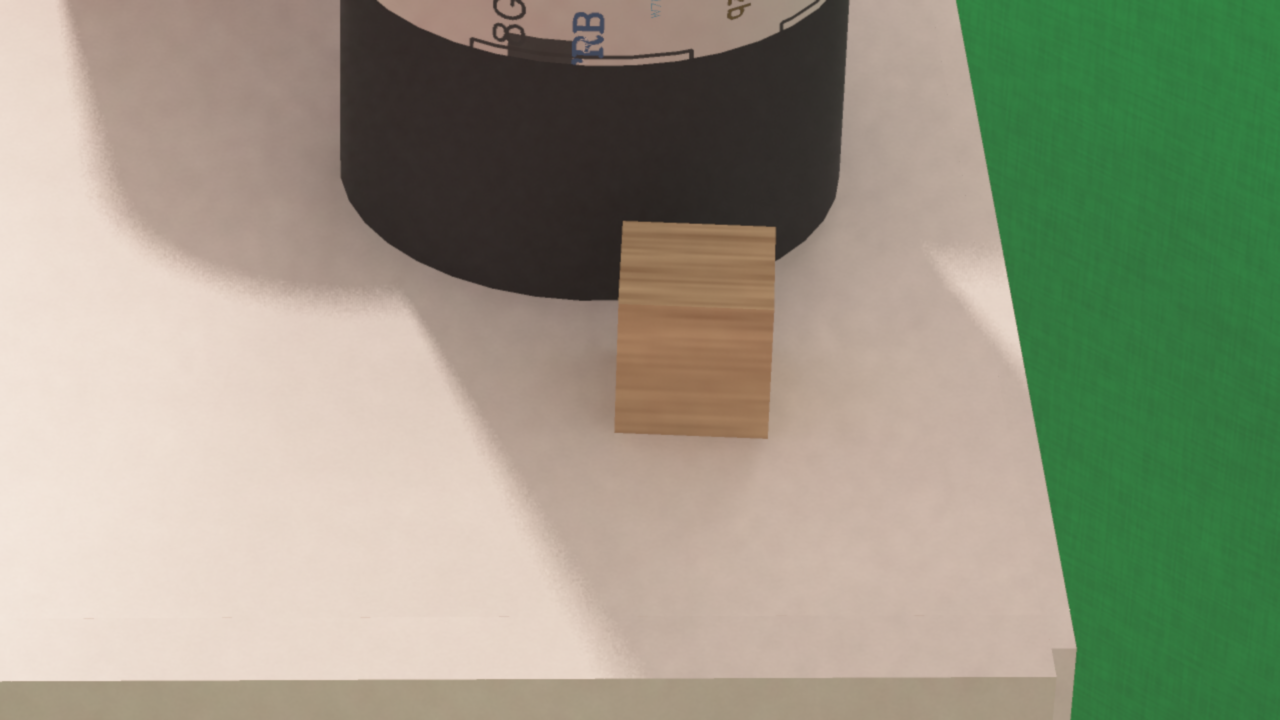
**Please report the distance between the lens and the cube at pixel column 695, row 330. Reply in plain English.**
It's 30.8 inches away.

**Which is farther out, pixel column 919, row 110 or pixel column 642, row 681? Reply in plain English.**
Pixel column 919, row 110 lies farther out.

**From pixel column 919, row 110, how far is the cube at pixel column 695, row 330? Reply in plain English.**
approx 3.9 inches

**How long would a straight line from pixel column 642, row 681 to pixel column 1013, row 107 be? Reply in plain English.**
The distance is about 28.9 inches.

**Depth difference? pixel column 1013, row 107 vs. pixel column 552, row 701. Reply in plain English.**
28.3 inches.

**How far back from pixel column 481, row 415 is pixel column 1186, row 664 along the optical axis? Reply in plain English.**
Just about 27.8 inches.

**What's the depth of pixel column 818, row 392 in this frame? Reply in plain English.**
About 31.6 inches.

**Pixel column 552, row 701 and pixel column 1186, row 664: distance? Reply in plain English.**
Roughly 30.4 inches in a straight line.

